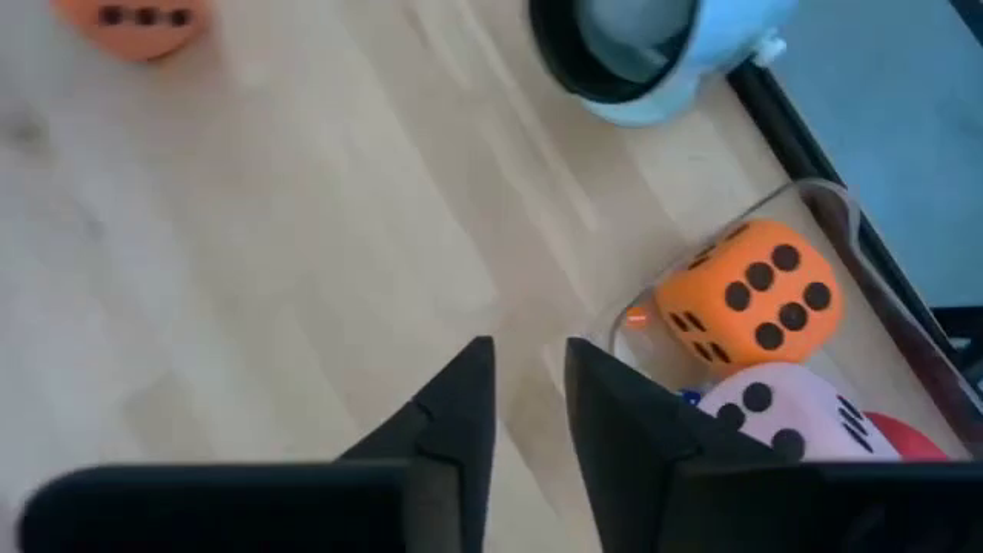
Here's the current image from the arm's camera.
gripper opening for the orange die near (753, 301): 99 mm
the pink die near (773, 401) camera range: 260 mm
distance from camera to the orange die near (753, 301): 295 mm
